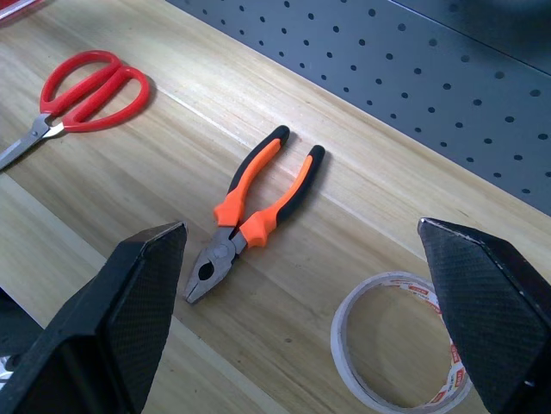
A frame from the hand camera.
Determine whether the spot at pixel [454, 153] is positioned at a distance of less than 60 centimetres from the camera. (Y/N)
Y.

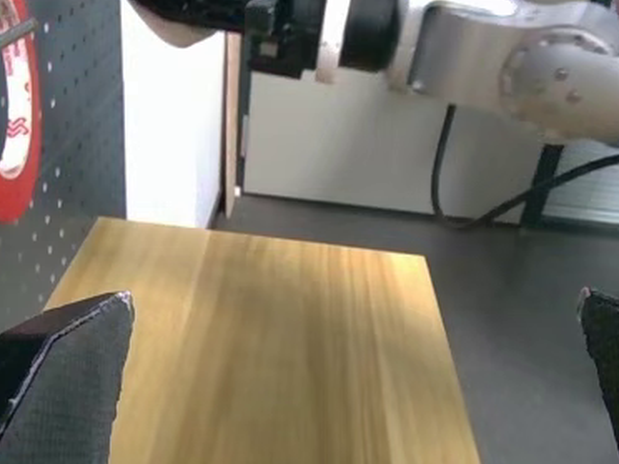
Determine whether the spot at pixel [79, 143] is positioned at a distance of less than 89 centimetres from the camera. (Y/N)
Y.

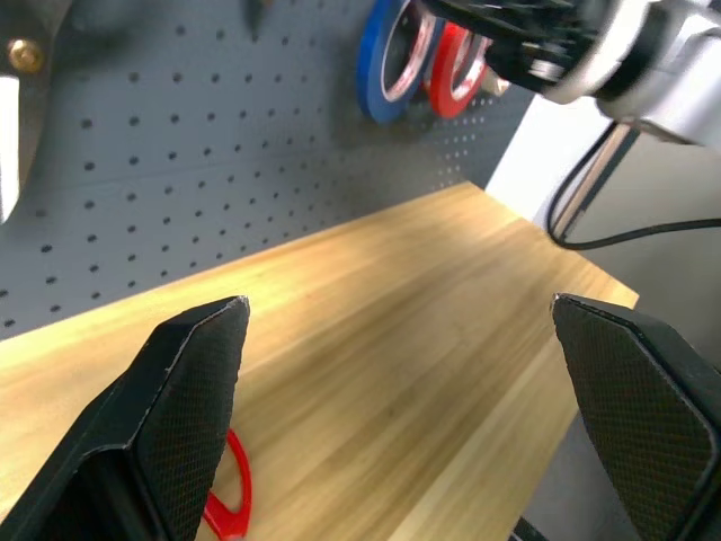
Determine whether the spot at pixel [417, 176] is positioned at a distance of less than 30 centimetres from the camera. (Y/N)
N.

